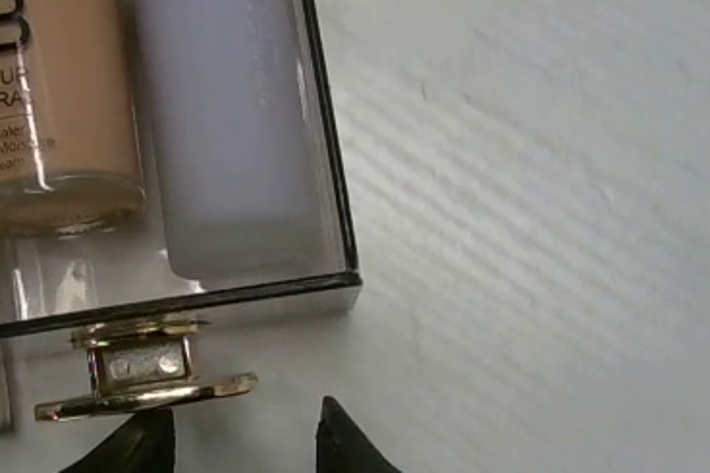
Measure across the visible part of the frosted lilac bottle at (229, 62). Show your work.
Real size ≈ 3.0 cm
Endpoints: (145, 74), (298, 54)
Size in the image = √((298 − 145)² + (74 − 54)²) = 154 px
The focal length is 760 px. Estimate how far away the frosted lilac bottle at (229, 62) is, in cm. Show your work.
Depth = focal length × real size ÷ size in the image = 760 × 3.0 ÷ 154 = 14.8 cm
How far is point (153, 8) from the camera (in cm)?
14.7
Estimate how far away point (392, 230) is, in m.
0.172
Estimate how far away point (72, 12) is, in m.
0.142
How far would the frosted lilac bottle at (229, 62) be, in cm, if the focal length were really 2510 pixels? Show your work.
Depth = focal length × real size ÷ size in the image = 2510 × 3.0 ÷ 154 = 48.9 cm
